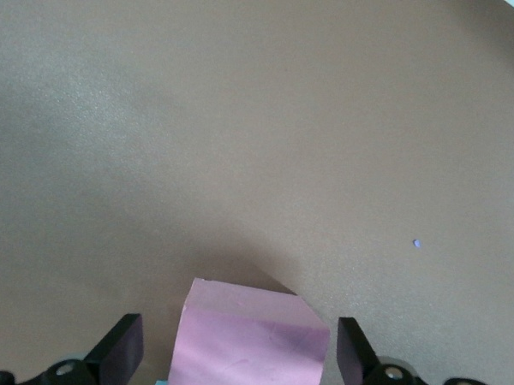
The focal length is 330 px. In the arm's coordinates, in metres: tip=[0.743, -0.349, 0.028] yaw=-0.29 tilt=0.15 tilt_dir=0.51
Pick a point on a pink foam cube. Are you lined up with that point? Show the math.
Pink foam cube: at (245, 351)
Spot straight below the gripper: (240, 334)
Gap right in the picture ≈ 0.001 m
Gap up in the picture ≈ 0.003 m
Picture right, in the arm's axes = (cos(yaw), sin(yaw)) = (cos(-0.29), sin(-0.29)) = (0.958, -0.286)
Picture up, in the arm's axes = (-sin(yaw), cos(yaw)) = (0.286, 0.958)
Move = gap right × picture right + gap up × picture up = 0.001 × (0.958, -0.286) + 0.003 × (0.286, 0.958) = (0.002, 0.003) m
New position = tip + move = (0.743, -0.349) + (0.002, 0.003) = (0.745, -0.346) m
Distance to move = √(0.002² + 0.003²) = 0.004 m
Lined up (within 0.02 m)? 0.004 < 0.02, so yes
